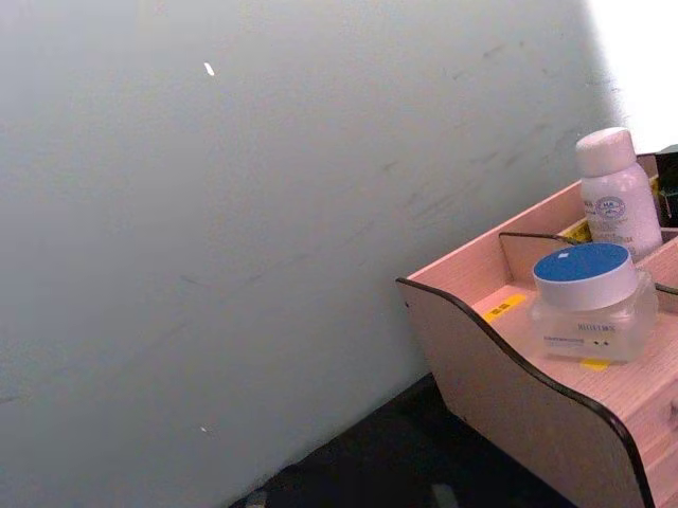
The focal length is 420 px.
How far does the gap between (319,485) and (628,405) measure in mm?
307

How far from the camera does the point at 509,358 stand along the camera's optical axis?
307mm

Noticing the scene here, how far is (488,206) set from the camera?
0.529 meters

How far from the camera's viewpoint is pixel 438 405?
483mm

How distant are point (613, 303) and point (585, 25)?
0.431 metres

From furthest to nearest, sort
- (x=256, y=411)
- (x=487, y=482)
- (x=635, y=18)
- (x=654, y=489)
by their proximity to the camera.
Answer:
(x=635, y=18)
(x=256, y=411)
(x=487, y=482)
(x=654, y=489)

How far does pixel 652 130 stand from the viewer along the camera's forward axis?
598mm

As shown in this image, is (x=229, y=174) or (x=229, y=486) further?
(x=229, y=486)

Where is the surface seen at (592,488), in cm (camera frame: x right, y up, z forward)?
(17.8, -17.0, 29.2)

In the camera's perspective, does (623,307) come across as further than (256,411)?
No

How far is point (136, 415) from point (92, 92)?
12.17 inches

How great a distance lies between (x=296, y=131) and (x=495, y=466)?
15.08 inches

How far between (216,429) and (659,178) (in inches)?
21.30

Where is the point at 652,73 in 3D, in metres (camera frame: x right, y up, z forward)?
(0.429, 0.240, 0.570)

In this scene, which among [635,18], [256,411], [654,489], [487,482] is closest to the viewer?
[654,489]

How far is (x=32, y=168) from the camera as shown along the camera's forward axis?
1.166 feet

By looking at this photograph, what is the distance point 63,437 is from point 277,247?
27.3cm

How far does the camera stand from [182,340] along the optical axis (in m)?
0.420

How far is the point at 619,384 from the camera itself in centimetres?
30.6

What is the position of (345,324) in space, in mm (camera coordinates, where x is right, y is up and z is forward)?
(6, -88, 482)

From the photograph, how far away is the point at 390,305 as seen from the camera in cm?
49.9

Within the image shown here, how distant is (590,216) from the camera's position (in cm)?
40.7

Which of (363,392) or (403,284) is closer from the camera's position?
(403,284)
